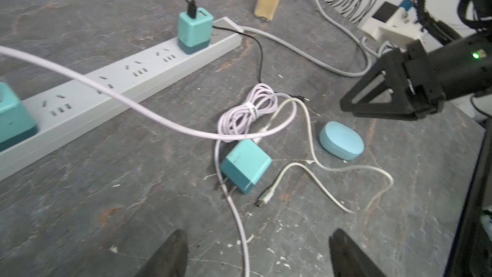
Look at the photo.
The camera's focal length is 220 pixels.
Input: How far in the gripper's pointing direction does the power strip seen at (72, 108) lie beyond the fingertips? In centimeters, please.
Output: 13.4 centimeters.
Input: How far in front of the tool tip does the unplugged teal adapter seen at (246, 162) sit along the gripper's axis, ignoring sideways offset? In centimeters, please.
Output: 12.6 centimeters.
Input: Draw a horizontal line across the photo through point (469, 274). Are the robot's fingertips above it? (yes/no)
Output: Yes.
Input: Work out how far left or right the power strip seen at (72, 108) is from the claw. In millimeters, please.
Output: Left by 183 millimeters.
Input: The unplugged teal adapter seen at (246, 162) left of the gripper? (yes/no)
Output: Yes.
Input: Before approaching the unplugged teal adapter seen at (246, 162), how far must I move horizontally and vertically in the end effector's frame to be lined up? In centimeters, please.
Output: Left by 1.1 centimeters, down by 6.7 centimeters.
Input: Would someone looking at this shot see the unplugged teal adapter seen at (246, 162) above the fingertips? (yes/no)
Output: Yes.
